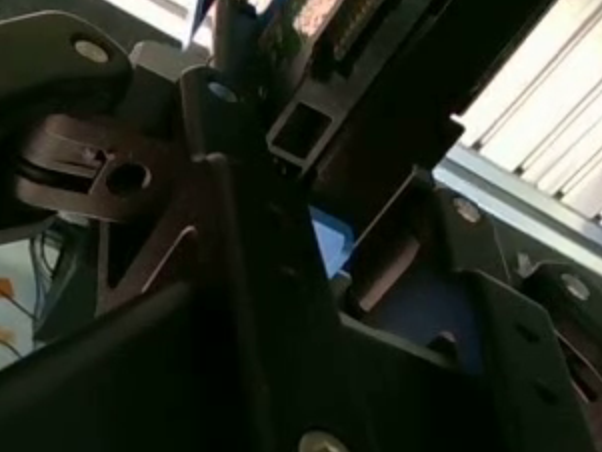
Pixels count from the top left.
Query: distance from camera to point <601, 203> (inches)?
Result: 24.2
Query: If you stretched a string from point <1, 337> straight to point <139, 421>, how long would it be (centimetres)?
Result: 171.0
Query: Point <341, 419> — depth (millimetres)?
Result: 76
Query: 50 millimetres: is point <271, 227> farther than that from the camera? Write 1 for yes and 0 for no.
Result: 1
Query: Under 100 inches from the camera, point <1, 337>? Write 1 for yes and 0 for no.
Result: 1
